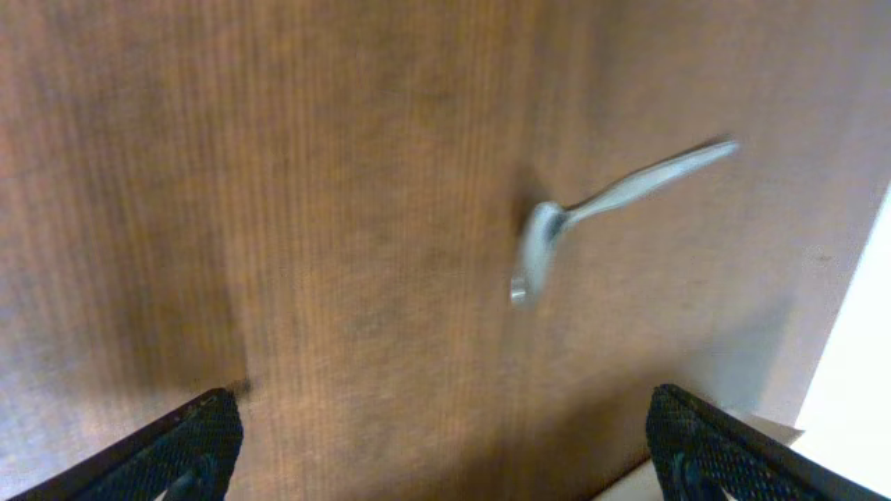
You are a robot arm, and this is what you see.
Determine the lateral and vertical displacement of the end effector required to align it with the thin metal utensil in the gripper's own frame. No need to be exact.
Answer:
right: 34 millimeters and up: 18 millimeters
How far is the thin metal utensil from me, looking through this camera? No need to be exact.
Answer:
approx. 144 millimeters
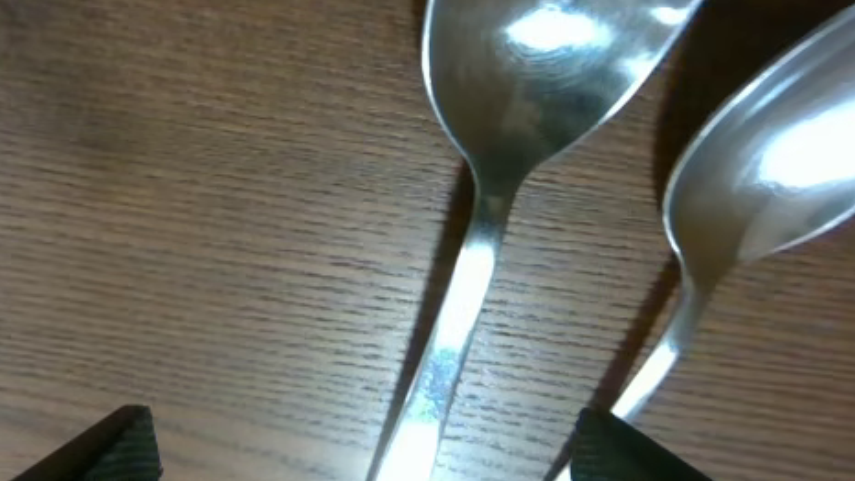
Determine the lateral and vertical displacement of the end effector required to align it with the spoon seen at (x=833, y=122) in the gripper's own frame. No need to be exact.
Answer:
right: 79 millimeters and up: 45 millimeters
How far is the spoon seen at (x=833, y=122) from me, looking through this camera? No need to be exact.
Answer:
approx. 98 millimeters
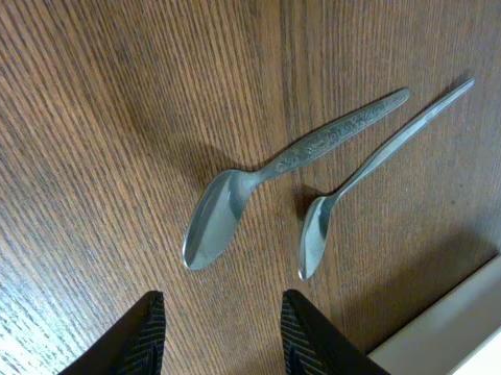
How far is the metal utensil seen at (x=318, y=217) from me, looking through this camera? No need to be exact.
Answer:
approx. 153 millimeters
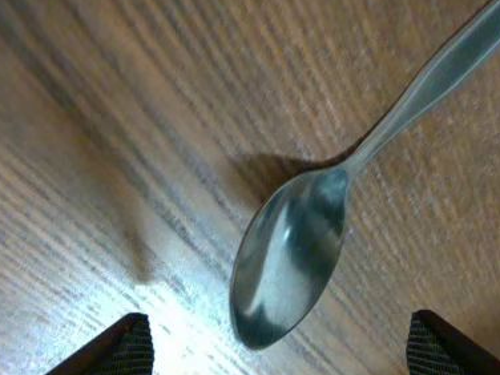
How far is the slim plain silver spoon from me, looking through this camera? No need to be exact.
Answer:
approx. 100 millimeters
